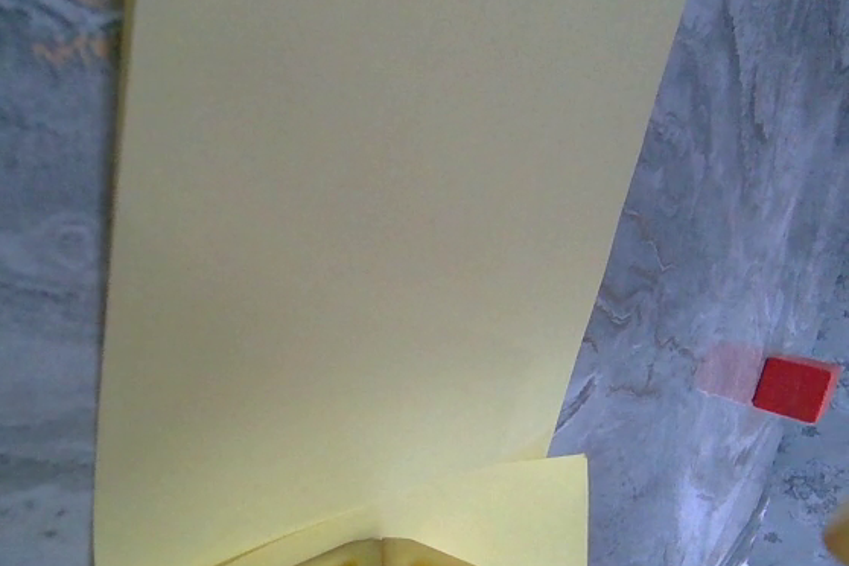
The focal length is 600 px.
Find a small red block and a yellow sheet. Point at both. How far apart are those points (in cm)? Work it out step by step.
Small red block: pixel (796, 387), depth ≈ 31.9 cm
Yellow sheet: pixel (373, 174), depth ≈ 7.0 cm
Gap in the image plane ≈ 23.4 cm
Depth gap = 31.9 - 7.0 = 24.9 cm
Total distance = √(gap in the image plane² + depth gap²) = √(23.4² + 24.9²) = 34.2 cm
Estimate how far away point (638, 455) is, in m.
0.191
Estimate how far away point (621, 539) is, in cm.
20.8
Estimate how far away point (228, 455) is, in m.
0.067
